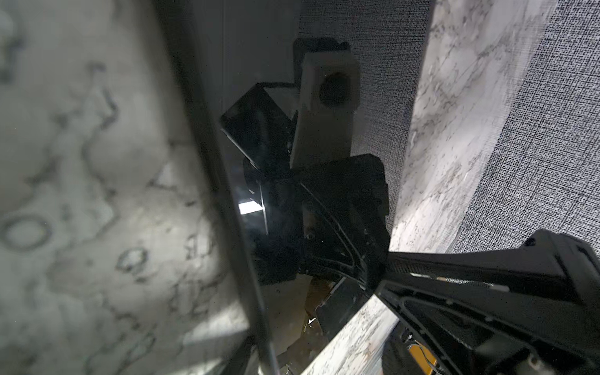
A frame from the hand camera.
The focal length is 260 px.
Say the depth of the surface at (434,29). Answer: Its depth is about 4.5 inches.
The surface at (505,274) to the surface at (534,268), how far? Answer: approx 0.5 inches
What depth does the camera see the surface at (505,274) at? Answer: I'd estimate 4.4 inches.
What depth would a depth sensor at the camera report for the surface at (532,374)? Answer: I'd say 3.9 inches.
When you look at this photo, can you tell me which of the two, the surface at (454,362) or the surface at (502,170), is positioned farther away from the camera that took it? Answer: The surface at (502,170) is the more distant one.
